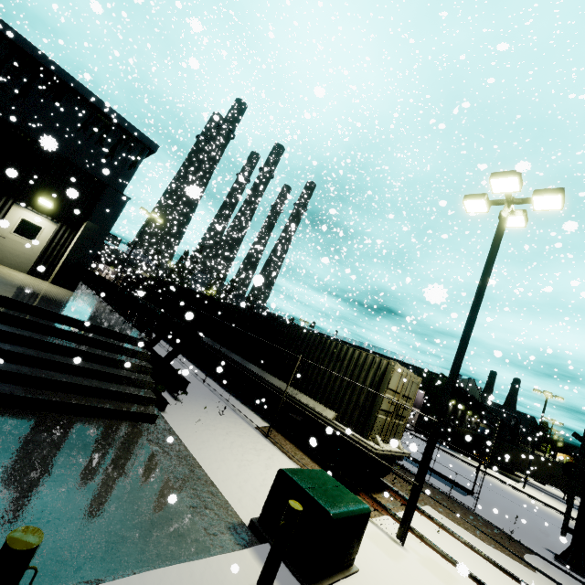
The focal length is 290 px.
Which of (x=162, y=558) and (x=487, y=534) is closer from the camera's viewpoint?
(x=162, y=558)

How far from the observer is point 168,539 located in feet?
13.7

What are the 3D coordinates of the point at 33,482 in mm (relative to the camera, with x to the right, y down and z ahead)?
(-3648, 2670, 4117)

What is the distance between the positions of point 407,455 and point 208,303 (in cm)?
1422

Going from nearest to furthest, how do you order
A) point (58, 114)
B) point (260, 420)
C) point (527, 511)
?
point (260, 420), point (527, 511), point (58, 114)

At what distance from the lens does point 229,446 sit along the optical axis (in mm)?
8461

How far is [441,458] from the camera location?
26547 millimetres

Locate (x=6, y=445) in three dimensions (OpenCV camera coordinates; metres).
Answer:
(-4.46, 2.39, 4.57)

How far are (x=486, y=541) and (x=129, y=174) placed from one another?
34.3 m

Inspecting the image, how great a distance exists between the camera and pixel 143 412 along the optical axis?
288 inches

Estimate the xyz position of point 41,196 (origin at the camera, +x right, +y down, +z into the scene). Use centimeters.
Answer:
(-1030, -392, 1201)

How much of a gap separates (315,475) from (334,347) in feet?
20.0

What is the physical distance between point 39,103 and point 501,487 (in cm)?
4940

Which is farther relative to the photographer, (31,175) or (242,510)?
(31,175)

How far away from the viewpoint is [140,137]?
27.2 metres

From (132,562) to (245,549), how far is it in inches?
66.5

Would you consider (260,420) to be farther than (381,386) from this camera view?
Yes

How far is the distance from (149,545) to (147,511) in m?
0.65

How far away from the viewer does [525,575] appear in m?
8.34

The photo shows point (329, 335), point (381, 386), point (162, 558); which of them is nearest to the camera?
point (162, 558)

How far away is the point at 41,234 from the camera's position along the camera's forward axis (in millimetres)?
12328

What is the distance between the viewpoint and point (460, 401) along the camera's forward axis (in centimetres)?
4212

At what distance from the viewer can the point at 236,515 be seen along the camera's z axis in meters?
5.43
